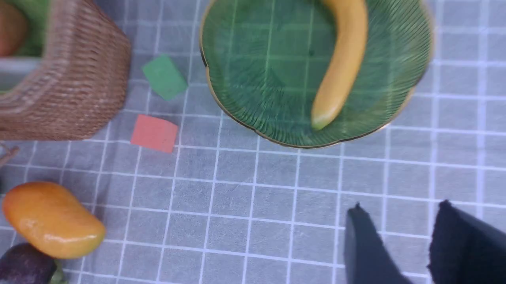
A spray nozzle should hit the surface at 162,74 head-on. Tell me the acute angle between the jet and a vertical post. 2 deg.
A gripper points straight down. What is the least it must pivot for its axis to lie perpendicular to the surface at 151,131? 4 deg.
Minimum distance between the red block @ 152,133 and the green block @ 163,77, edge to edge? 3.0 centimetres.
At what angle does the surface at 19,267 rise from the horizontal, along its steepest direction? 30 deg.
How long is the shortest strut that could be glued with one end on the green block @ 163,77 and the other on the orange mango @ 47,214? 15.0 centimetres.
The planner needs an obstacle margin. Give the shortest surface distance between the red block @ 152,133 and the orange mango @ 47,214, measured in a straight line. 8.9 centimetres.
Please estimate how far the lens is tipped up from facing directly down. 16 deg.
